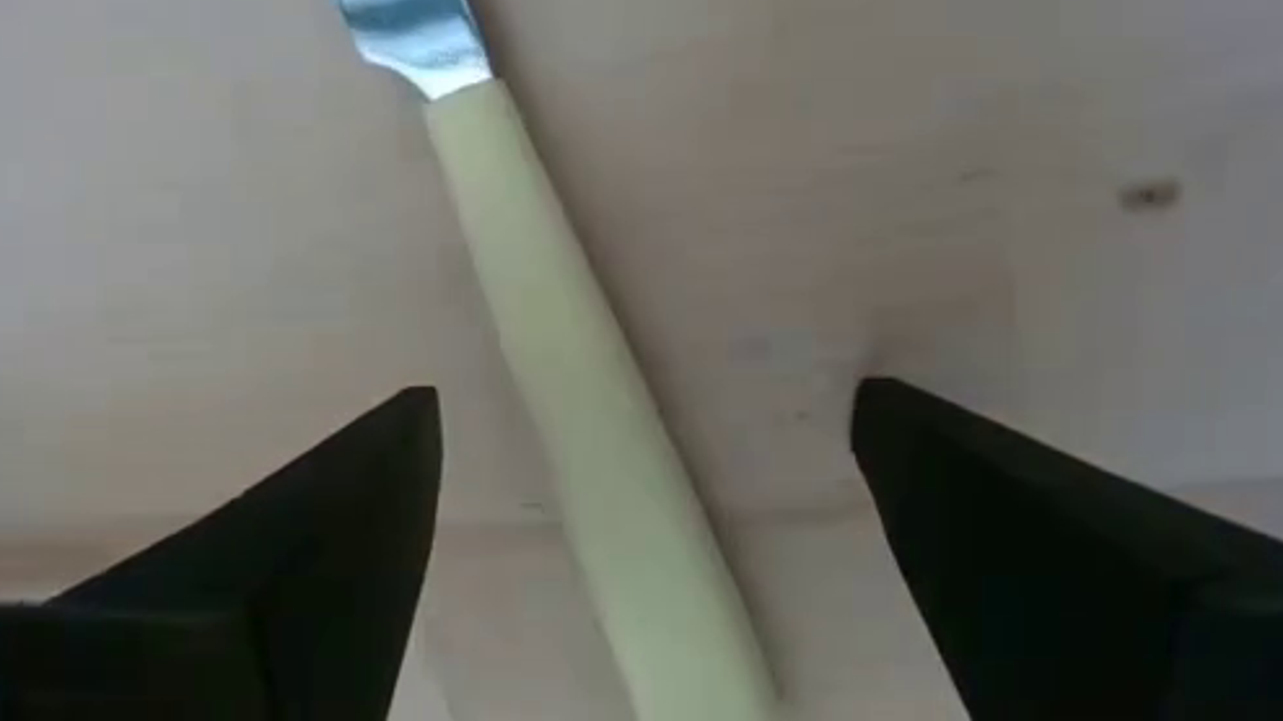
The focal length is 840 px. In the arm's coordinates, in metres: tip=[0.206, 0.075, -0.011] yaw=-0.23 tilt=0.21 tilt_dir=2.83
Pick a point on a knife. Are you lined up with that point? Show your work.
Knife: pixel (537, 307)
Where the gripper would land: (646, 409)
Offset right in the image ≈ -0.014 m
Offset up in the image ≈ 0.014 m
Image right, in the arm's axes = (cos(yaw), sin(yaw)) = (cos(-0.23), sin(-0.23)) = (0.974, -0.228)
Image up, in the arm's axes = (-sin(yaw), cos(yaw)) = (0.228, 0.974)
Move = offset right * image right + offset up * image up = -0.014 * (0.974, -0.228) + 0.014 * (0.228, 0.974) = (-0.010, 0.017) m
Target = tip + move = (0.206, 0.075) + (-0.010, 0.017) = (0.196, 0.092) m
Length of the move = sqrt((-0.010)^2 + 0.017^2) = 0.01972 m
Lined up (within 0.02 m)? 0.01972 < 0.02, so yes
